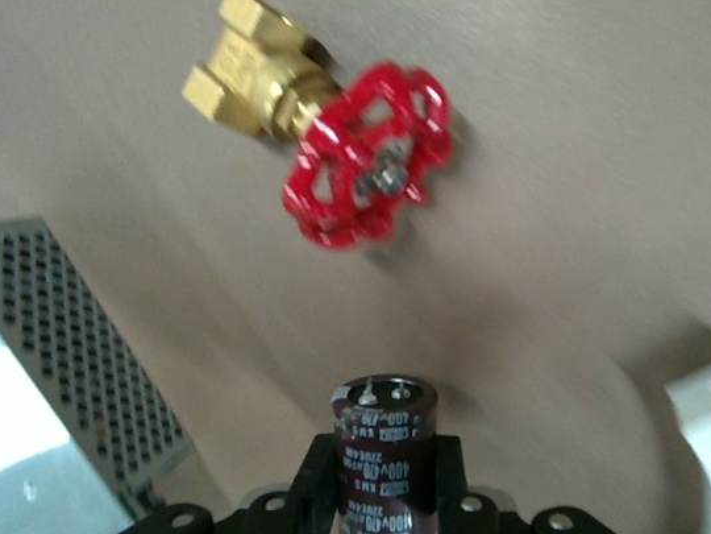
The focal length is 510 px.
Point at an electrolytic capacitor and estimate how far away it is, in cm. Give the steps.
Location: (383, 462)
Opposite edges: (340, 469), (436, 469)
Size in the image = 436 − 340 = 96 px
Actual size ≈ 2.6 cm
Distance = focal length × actual size ÷ size in the image = 510 × 2.6 ÷ 96 = 13.8 cm
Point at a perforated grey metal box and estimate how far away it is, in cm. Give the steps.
Location: (71, 364)
Opposite edges: (40, 388), (119, 335)
Size in the image = √((119 − 40)² + (388 − 335)²) = 95 px
Actual size ≈ 3.4 cm
Distance = focal length × actual size ÷ size in the image = 510 × 3.4 ÷ 95 = 18.3 cm
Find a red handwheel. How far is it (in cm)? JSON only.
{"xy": [337, 137], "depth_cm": 10.9}
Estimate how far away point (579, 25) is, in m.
0.134
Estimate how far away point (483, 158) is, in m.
0.148
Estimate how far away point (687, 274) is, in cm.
14.3
